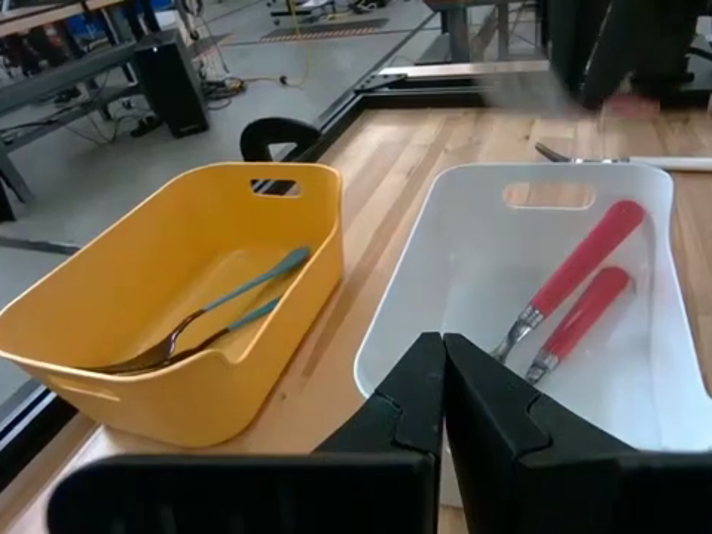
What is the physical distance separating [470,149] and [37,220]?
2.889 meters

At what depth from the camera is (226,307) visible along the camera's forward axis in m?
0.368

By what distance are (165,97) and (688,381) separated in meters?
3.743

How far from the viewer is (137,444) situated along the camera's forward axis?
289mm

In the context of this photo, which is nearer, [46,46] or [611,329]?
[611,329]

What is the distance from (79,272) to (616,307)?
0.336 meters

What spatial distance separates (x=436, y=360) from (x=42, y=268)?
8.728 feet

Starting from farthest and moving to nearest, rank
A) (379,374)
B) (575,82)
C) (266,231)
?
(266,231) → (379,374) → (575,82)

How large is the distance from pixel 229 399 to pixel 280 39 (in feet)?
18.374

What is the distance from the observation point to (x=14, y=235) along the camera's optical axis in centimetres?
266.0

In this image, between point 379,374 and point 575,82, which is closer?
point 575,82

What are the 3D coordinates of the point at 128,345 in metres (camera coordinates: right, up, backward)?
(-0.155, -0.054, -0.345)

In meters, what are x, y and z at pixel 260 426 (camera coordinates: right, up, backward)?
(-0.054, -0.091, -0.281)

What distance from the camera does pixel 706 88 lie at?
0.476m

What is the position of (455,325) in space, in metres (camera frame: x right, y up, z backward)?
(0.065, -0.038, -0.308)

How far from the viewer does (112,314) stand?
335mm

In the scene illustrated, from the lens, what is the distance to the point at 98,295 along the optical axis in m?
0.326

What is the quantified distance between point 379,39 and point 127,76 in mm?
2219

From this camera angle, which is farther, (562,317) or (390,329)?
(562,317)

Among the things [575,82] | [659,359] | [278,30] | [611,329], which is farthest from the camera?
[278,30]

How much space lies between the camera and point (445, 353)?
9.1 cm

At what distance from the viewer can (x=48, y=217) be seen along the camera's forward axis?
2760mm

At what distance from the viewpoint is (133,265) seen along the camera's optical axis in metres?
0.349
